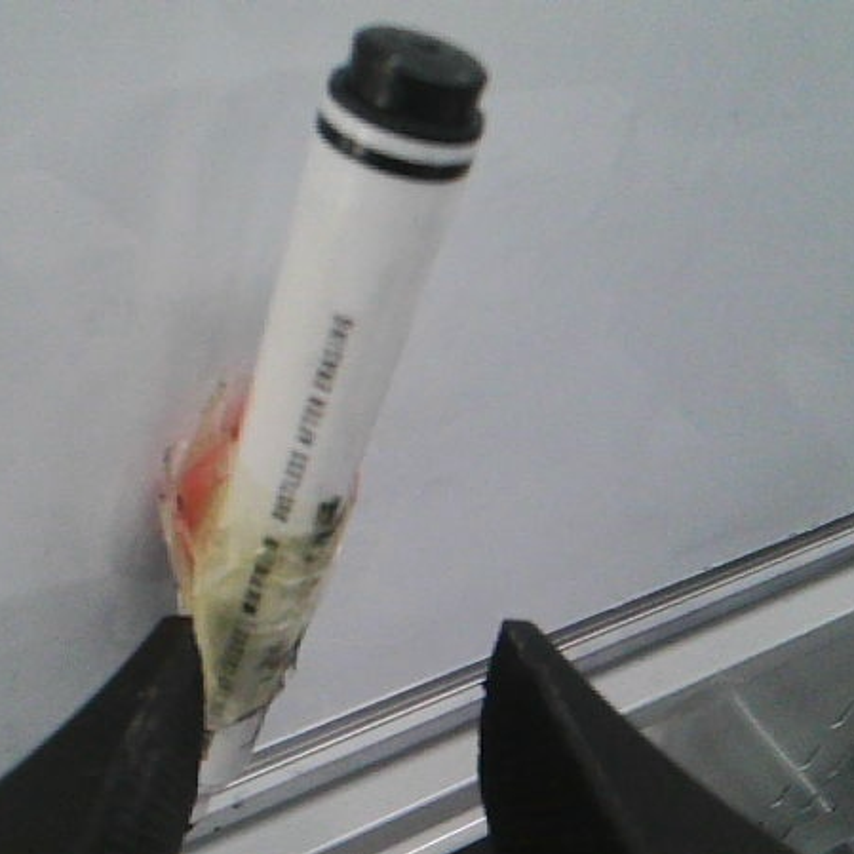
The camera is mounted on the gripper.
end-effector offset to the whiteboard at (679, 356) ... right by 2.5in / up by 0.8in / forward by 2.7in
